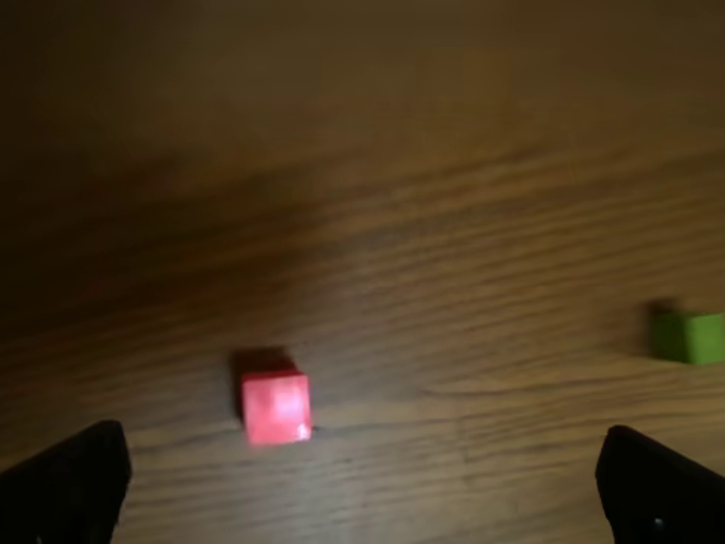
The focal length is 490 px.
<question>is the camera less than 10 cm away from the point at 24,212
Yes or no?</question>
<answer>no</answer>
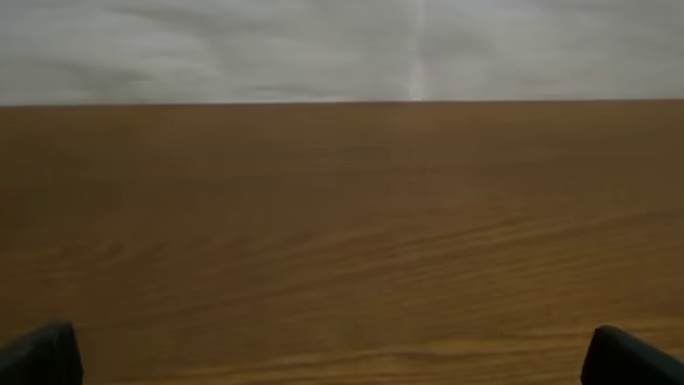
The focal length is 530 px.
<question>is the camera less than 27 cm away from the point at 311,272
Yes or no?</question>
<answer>no</answer>
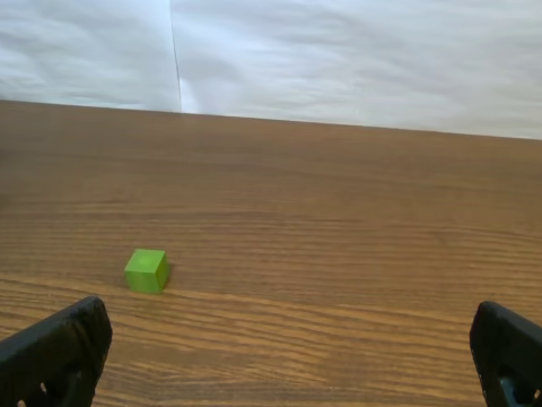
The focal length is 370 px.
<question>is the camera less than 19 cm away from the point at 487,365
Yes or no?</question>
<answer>yes</answer>
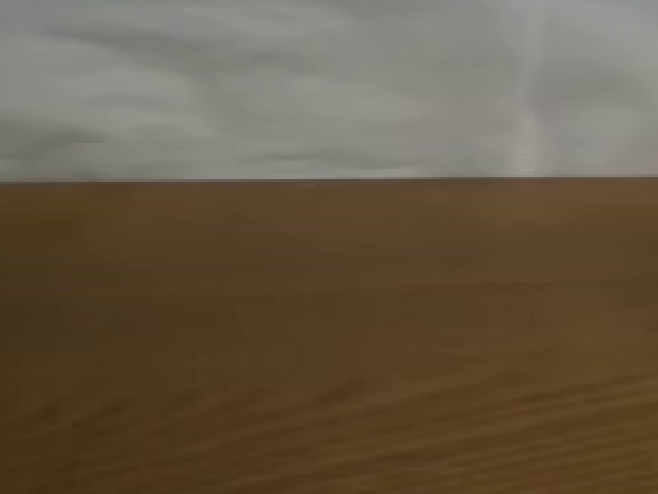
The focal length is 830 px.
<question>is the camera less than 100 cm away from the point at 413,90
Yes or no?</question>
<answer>yes</answer>
